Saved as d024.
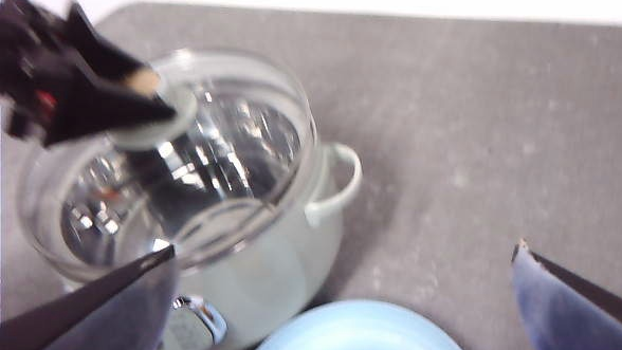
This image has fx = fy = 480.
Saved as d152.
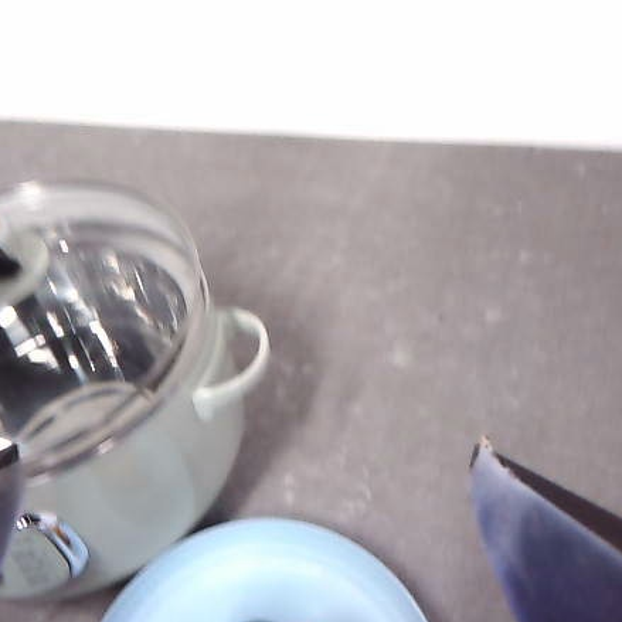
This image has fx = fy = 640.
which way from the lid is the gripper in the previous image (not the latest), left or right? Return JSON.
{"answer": "right"}

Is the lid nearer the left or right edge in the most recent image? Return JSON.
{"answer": "left"}

